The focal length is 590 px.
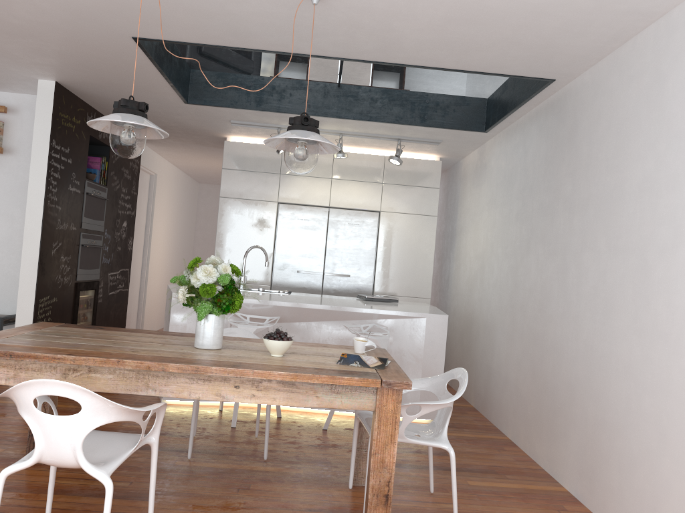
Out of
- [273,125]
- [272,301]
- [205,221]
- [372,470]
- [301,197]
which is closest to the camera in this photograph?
[372,470]

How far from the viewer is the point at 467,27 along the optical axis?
10.4ft

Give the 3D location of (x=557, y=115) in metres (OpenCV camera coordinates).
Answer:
(1.47, -0.96, 4.05)

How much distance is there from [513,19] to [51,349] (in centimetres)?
267

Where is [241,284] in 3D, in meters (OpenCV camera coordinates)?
(-0.49, 0.14, 2.89)

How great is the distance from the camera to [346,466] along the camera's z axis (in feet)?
11.5

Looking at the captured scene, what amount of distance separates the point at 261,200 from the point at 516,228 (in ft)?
9.54

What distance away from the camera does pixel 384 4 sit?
9.75 ft

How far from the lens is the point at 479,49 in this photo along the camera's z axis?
136 inches

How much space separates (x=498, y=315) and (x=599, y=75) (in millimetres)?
2149

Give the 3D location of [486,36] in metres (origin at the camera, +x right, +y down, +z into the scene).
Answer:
(0.79, -1.21, 3.26)

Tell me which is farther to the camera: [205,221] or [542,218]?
[205,221]

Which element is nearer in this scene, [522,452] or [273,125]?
[522,452]

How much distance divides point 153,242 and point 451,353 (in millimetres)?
4400

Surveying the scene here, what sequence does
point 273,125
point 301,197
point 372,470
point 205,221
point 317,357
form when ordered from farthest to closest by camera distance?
point 205,221 > point 301,197 > point 273,125 > point 317,357 > point 372,470

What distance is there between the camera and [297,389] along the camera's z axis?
2431mm

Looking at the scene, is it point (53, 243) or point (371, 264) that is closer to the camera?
point (53, 243)

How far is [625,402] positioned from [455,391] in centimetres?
326

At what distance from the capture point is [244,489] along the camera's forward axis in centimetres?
303

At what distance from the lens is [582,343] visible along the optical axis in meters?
3.39

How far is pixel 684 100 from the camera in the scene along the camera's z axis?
2616 mm

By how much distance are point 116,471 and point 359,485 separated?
1287 mm

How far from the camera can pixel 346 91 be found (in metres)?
5.30
